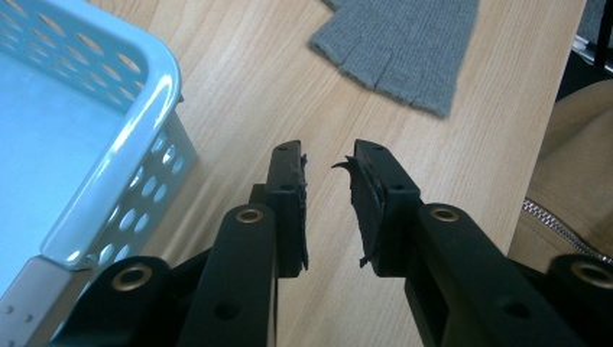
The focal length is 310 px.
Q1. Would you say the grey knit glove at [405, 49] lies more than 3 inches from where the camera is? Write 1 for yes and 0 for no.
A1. 1

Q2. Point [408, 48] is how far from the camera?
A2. 7.9 inches

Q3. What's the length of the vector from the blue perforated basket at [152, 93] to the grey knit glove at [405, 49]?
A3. 6.4 inches

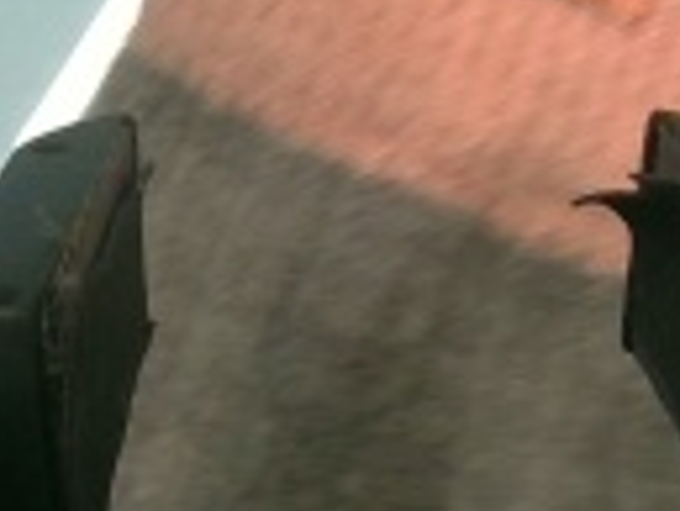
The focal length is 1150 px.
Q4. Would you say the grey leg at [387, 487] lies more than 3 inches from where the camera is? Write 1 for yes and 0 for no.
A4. 1

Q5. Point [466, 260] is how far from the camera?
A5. 6.1 inches

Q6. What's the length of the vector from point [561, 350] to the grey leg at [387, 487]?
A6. 1.2 inches

